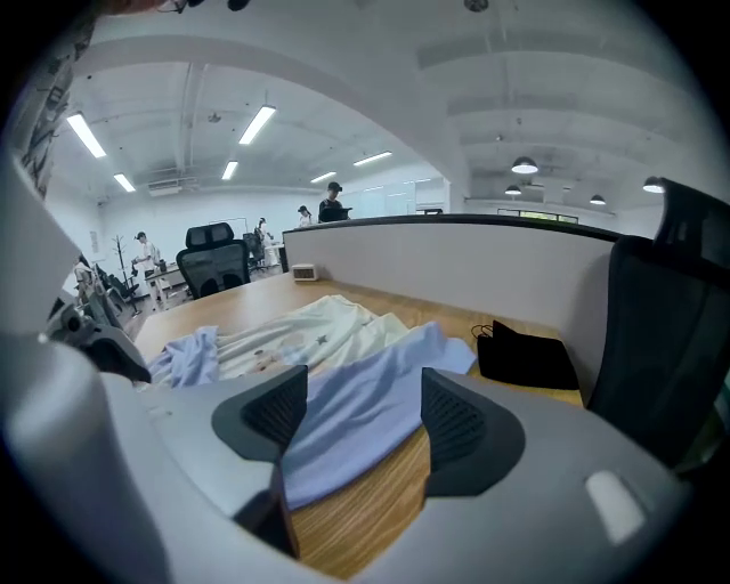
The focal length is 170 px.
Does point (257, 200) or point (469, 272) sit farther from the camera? Point (257, 200).
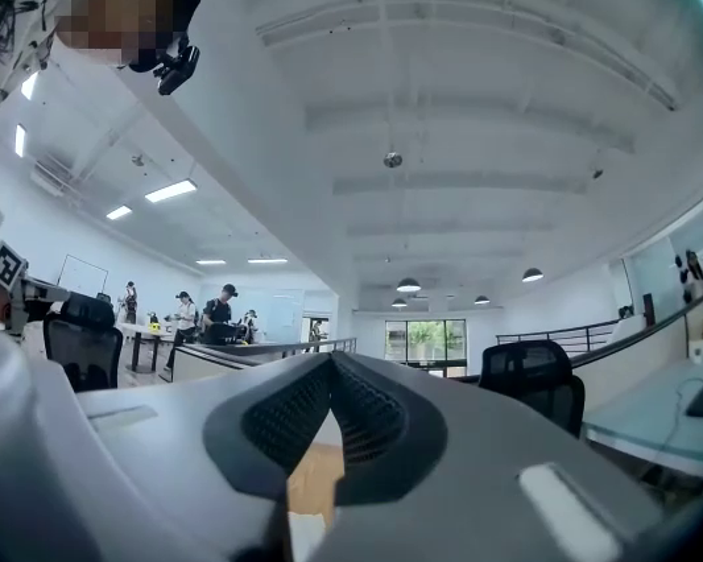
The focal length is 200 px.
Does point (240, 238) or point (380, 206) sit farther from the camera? Point (240, 238).
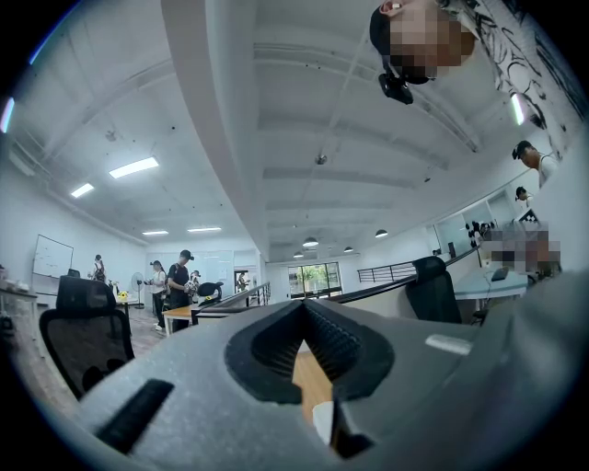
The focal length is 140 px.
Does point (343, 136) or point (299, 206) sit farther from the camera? Point (299, 206).
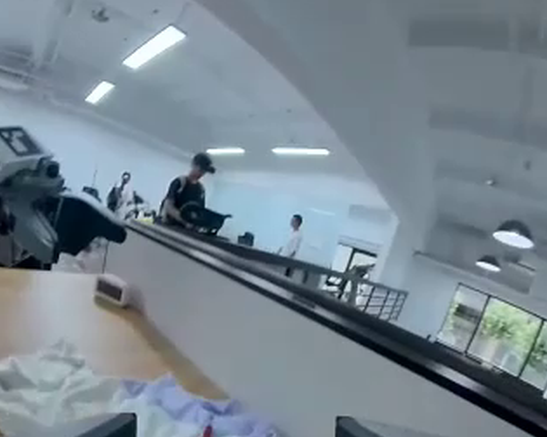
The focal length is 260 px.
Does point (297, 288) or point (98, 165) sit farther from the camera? Point (98, 165).
